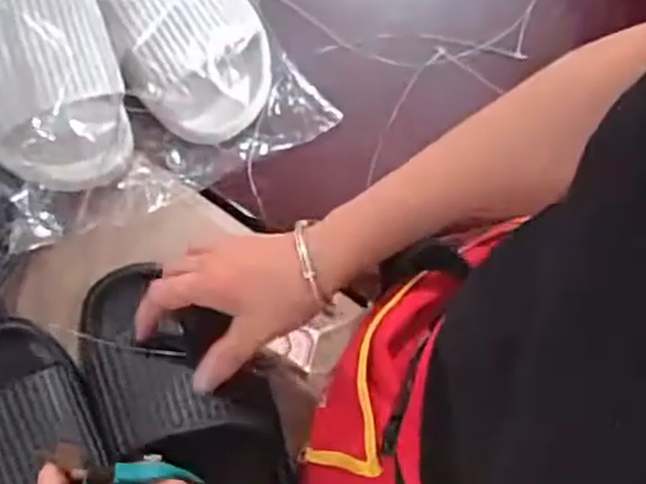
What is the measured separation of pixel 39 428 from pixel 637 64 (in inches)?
14.99

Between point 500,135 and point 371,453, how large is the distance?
0.174 m

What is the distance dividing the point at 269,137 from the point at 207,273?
0.491 ft

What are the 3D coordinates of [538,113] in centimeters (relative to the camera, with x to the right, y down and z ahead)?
(10.6, -6.5, 40.6)

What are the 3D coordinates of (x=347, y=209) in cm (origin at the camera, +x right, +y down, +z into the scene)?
(1.3, -1.9, 45.5)

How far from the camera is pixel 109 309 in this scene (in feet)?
1.724

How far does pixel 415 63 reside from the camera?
621 mm

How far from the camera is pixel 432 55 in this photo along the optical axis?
621 millimetres

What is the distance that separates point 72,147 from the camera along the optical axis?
0.518 metres

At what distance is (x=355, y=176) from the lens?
588 millimetres

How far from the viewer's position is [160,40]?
535mm

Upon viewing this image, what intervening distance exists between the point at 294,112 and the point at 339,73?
1.95 inches

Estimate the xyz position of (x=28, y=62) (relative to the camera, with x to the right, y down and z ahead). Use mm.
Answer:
(-192, -117, 485)

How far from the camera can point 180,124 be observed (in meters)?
0.566

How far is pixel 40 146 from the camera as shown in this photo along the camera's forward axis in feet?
1.662

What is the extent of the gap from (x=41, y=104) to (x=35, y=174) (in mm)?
48

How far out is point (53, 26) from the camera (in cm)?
48.0
